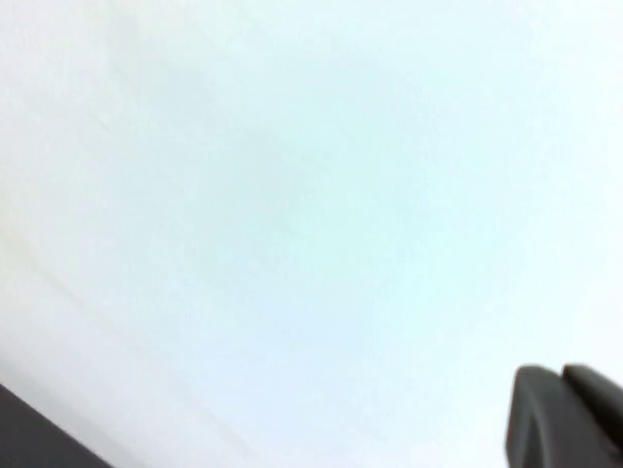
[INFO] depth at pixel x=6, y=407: 616 mm
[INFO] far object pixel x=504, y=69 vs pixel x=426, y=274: Pixel x=426, y=274
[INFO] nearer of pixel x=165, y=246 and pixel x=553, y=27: Pixel x=553, y=27
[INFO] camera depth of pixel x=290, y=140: 485 mm
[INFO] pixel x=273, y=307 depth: 561 mm
